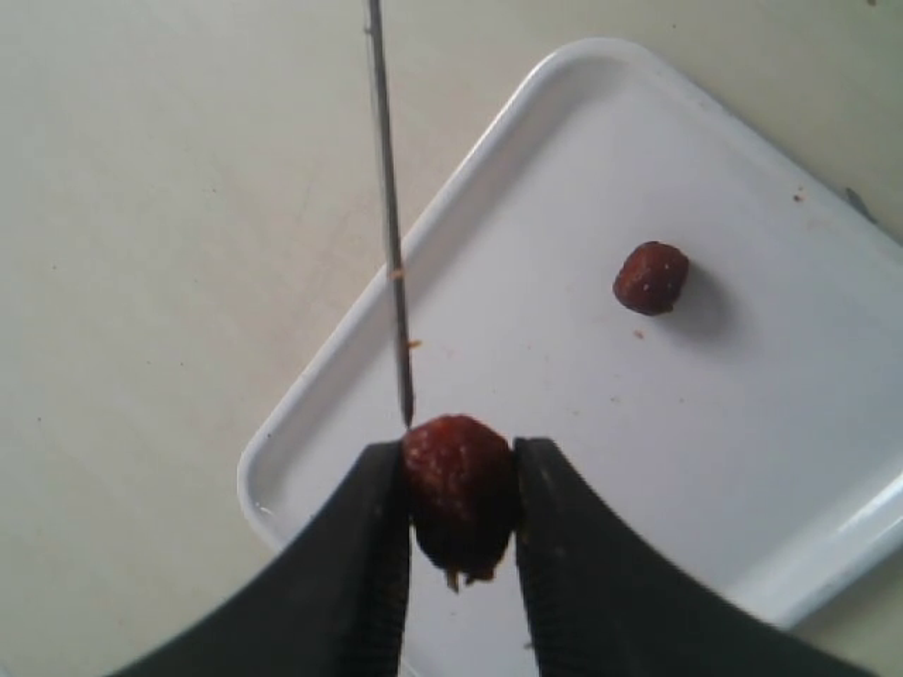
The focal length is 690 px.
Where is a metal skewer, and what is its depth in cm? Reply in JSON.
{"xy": [381, 154], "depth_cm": 28.0}
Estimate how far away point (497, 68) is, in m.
0.259
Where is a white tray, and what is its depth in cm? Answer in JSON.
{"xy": [738, 430], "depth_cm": 24.5}
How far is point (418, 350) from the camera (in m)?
0.286
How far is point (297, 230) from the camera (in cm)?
30.1
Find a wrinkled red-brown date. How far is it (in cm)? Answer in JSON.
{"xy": [459, 464], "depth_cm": 10.7}
